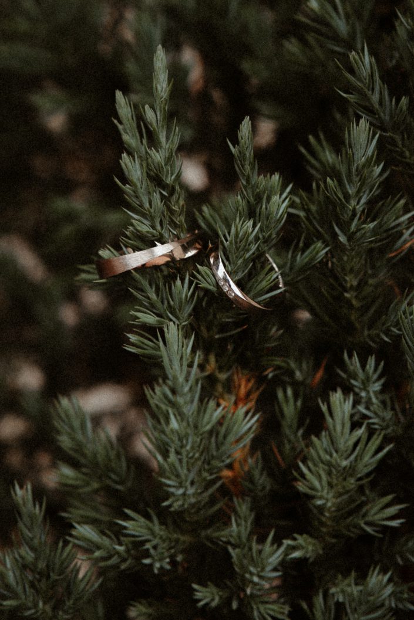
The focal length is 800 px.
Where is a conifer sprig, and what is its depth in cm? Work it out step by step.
Location: (151, 167)
Edge pixels: (151, 240), (157, 48)
Size in pixels = √((157 - 151)² + (240 - 48)²) = 192 px
Actual size ≈ 3.8 cm
Distance = focal length × actual size / size in pixels = 800 × 3.8 / 192 = 15.8 cm
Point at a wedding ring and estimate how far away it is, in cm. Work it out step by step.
Location: (148, 257)
Edge pixels: (97, 270), (200, 244)
Size in pixels = √((200 - 97)² + (270 - 244)²) = 106 px
Actual size ≈ 2.1 cm
Distance = focal length × actual size / size in pixels = 800 × 2.1 / 106 = 15.8 cm
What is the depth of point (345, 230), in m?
0.162
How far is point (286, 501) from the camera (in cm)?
18.6
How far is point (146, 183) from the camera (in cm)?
15.9
